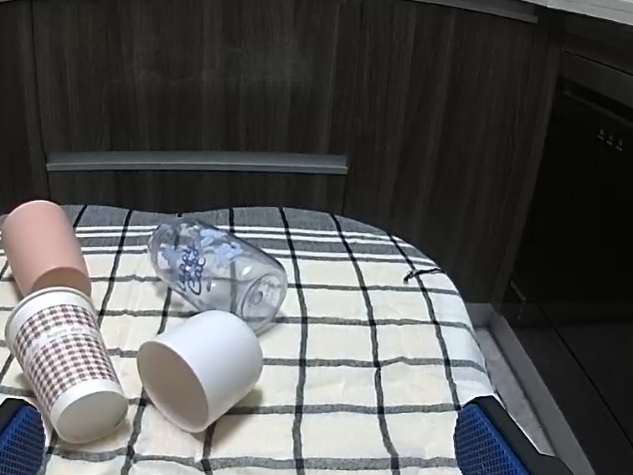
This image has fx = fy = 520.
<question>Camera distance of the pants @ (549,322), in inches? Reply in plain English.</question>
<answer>No pants in view, so I can't say.</answer>
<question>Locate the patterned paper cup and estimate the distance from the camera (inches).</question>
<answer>(66,361), 12.1 inches</answer>
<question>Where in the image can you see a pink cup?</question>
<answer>(45,252)</answer>
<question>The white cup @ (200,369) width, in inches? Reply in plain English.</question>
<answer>The white cup @ (200,369) is approximately 3.4 inches in width.</answer>
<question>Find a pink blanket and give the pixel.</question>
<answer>The camera can't see the pink blanket from here.</answer>
